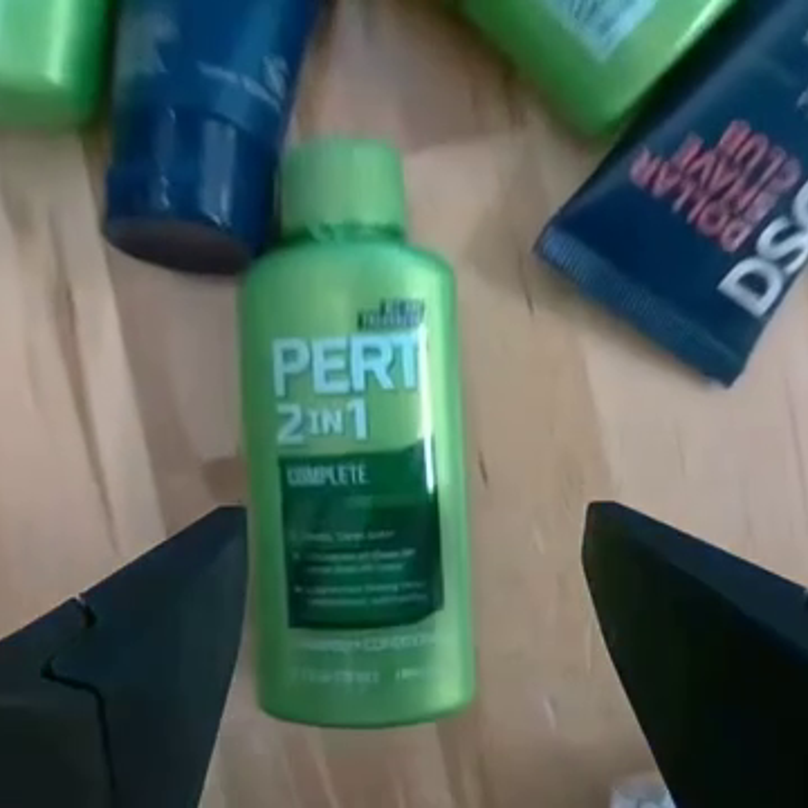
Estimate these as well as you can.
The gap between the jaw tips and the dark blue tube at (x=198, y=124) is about 7.5cm.
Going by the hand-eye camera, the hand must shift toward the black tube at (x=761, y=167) up.
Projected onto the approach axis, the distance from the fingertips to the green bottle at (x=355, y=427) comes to 1.0cm.
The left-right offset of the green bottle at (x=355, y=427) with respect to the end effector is 1.1cm to the left.
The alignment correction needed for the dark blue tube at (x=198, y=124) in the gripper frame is 3.7cm to the left and 5.7cm up.
